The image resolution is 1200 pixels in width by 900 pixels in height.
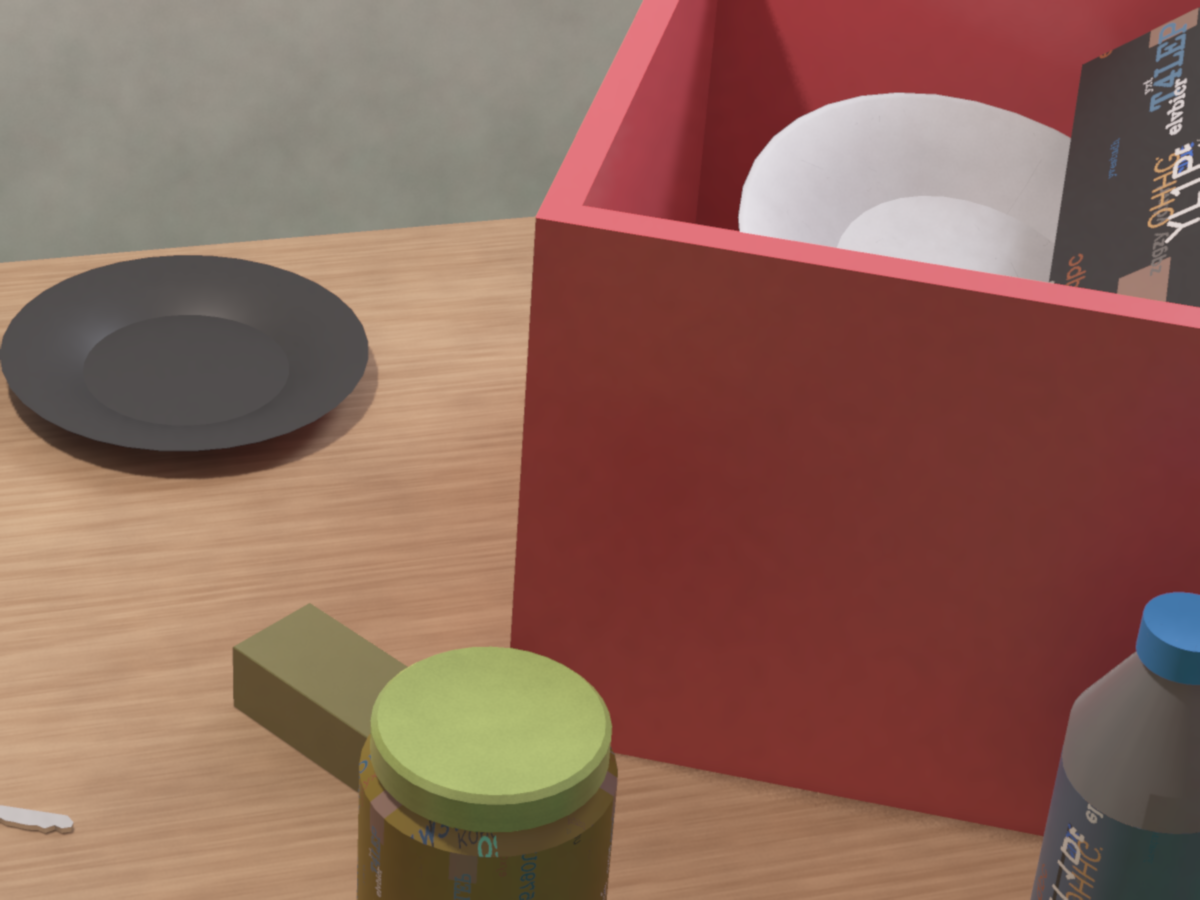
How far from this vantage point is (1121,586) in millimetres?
905

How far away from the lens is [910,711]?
37.53 inches

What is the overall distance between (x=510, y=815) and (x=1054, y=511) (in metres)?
0.22

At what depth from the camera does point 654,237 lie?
87.0cm

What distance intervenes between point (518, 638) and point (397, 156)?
1.973 feet

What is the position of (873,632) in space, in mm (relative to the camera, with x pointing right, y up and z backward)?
(96, -64, -938)

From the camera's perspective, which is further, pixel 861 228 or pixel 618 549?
pixel 861 228

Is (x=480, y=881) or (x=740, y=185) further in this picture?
(x=740, y=185)

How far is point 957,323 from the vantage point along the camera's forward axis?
863mm

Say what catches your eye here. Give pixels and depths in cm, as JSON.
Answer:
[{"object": "jar", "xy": [486, 782], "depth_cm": 79.8}]

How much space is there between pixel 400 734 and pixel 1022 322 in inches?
9.37

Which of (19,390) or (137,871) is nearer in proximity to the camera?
(137,871)

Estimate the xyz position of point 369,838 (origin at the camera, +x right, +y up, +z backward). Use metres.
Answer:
(-0.071, -0.120, -0.825)

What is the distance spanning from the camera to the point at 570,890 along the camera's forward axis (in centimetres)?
82.2

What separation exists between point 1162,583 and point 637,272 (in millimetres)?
206

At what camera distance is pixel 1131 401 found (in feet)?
2.84

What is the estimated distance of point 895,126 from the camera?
1.07 m

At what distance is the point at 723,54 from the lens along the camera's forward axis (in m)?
1.15
